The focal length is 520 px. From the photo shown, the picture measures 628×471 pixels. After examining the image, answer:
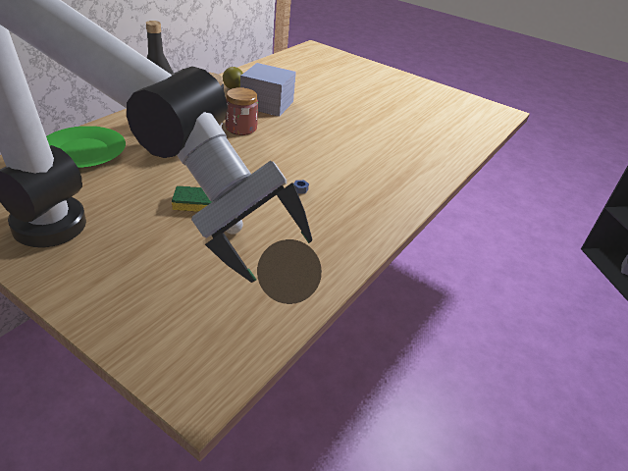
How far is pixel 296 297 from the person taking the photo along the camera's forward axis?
0.761 metres

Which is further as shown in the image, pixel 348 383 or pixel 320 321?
pixel 348 383

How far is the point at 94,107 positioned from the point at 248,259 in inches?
35.20

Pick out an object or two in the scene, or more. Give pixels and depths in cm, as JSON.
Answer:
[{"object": "box", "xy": [270, 87], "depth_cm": 142.3}, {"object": "ball", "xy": [232, 78], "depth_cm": 152.8}, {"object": "jar", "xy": [241, 111], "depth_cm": 131.1}, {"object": "coaster", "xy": [288, 271], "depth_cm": 76.1}]

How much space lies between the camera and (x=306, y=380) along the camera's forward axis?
64.34 inches

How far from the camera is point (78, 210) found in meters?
0.990

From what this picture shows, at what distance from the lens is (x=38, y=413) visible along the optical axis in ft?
4.743

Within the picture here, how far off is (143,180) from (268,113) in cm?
46.2

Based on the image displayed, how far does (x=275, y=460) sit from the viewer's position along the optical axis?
1.419m

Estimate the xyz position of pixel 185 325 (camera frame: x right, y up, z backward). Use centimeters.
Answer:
(-21.0, -14.7, -84.5)

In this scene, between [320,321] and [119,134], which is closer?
[320,321]

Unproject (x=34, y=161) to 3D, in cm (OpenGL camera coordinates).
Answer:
(-48.0, 12.7, -87.8)

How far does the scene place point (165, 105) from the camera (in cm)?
69.8

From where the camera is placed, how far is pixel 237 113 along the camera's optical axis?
1314mm

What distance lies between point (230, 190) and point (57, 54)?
0.309 meters

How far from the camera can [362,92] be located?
5.435ft

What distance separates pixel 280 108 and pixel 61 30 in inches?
30.96
